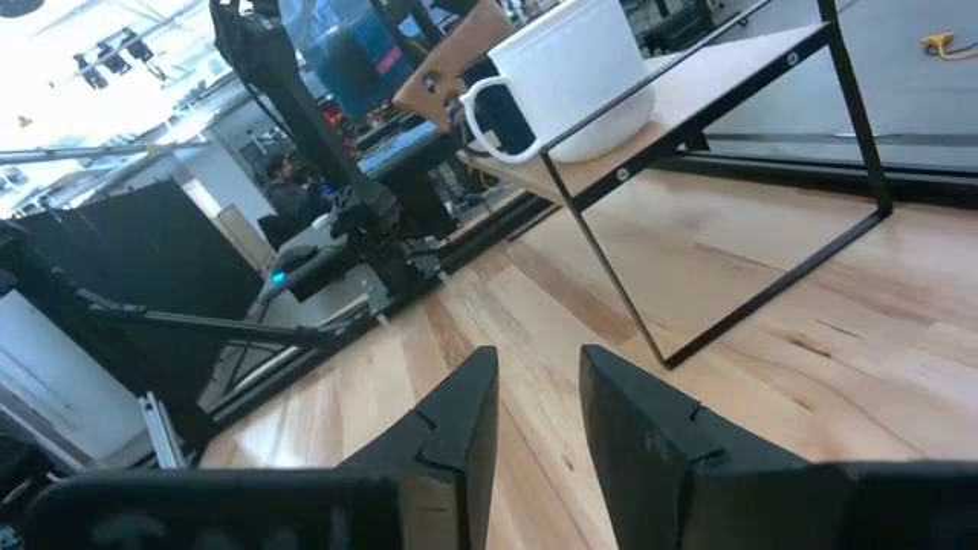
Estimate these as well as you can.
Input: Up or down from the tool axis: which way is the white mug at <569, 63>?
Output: Go up.
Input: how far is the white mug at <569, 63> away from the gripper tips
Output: My estimate: 23.7 centimetres.
